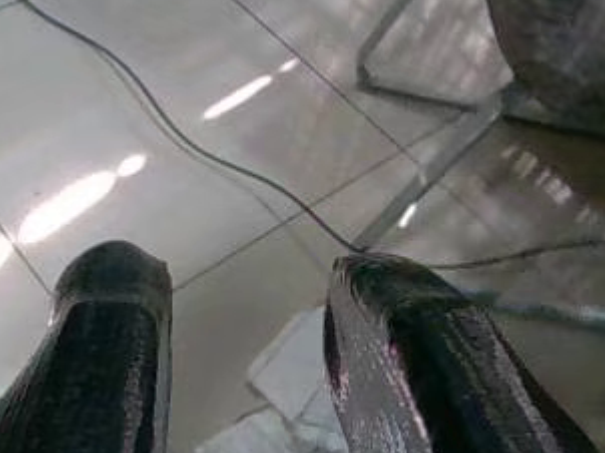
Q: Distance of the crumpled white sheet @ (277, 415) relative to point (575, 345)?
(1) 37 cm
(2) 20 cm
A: 1
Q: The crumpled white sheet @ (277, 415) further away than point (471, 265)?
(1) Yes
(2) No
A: 2
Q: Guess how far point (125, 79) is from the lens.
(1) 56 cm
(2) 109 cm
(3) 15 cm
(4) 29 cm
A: 2
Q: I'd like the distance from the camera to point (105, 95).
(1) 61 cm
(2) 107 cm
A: 2
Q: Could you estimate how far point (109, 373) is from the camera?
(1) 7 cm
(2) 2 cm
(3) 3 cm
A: 1
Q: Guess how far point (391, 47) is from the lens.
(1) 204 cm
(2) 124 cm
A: 2
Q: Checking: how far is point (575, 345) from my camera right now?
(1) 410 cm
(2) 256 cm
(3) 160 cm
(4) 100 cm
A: 4
